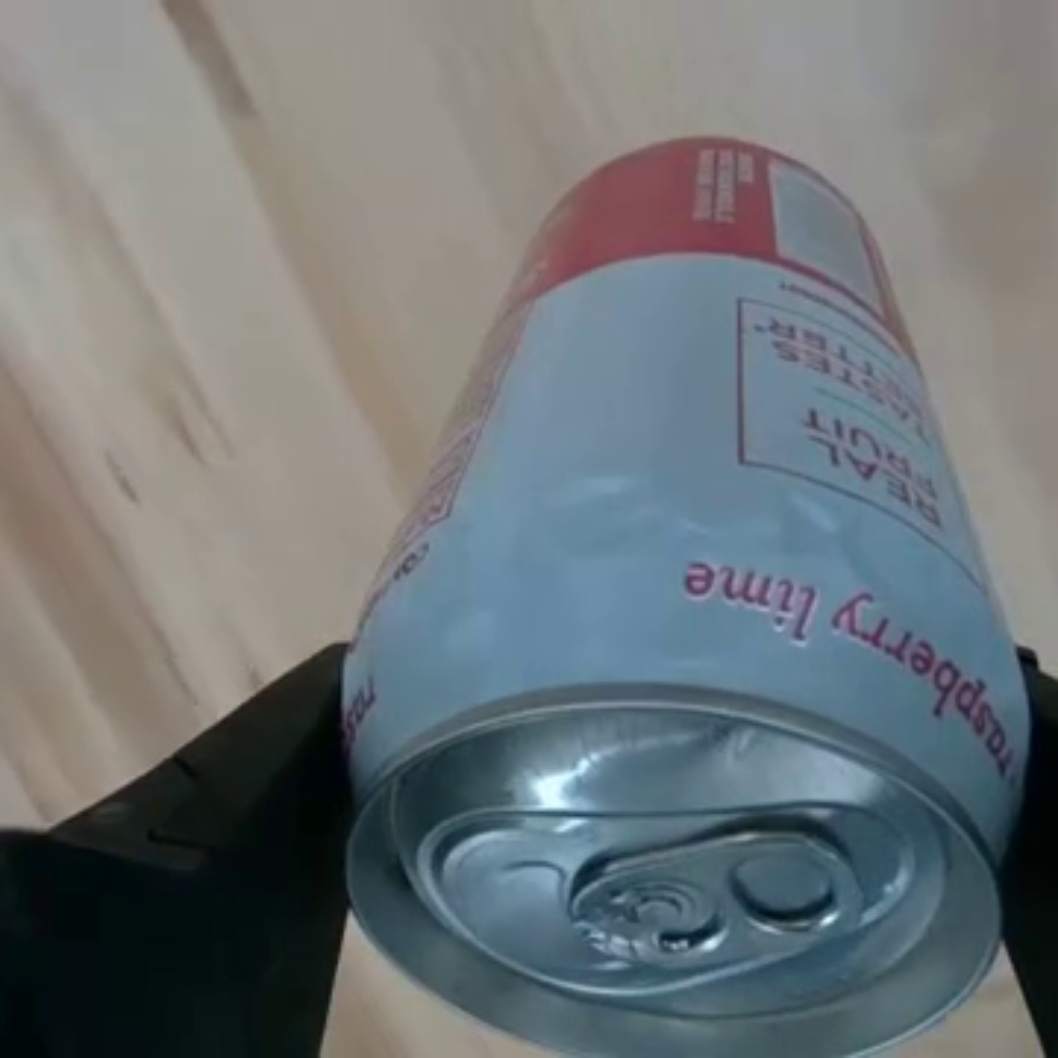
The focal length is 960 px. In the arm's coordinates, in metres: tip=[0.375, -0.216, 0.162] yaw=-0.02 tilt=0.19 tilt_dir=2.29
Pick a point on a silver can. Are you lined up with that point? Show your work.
Silver can: pixel (683, 709)
Where the gripper would land: (676, 695)
Offset right in the picture ≈ 0.002 m
Offset up in the picture ≈ 0.016 m
Picture right, in the arm's axes = (cos(yaw), sin(yaw)) = (cos(-0.02), sin(-0.02)) = (1.000, -0.020)
Picture up, in the arm's axes = (-sin(yaw), cos(yaw)) = (0.020, 1.000)
Move = offset right × picture right + offset up × picture up = 0.002 × (1.000, -0.020) + 0.016 × (0.020, 1.000) = (0.002, 0.016) m
Goal = tip + move = (0.375, -0.216) + (0.002, 0.016) = (0.377, -0.200) m
Length of the move = √(0.002² + 0.016²) = 0.016 m
Lined up (within 0.02 m)? 0.016 < 0.02, so yes
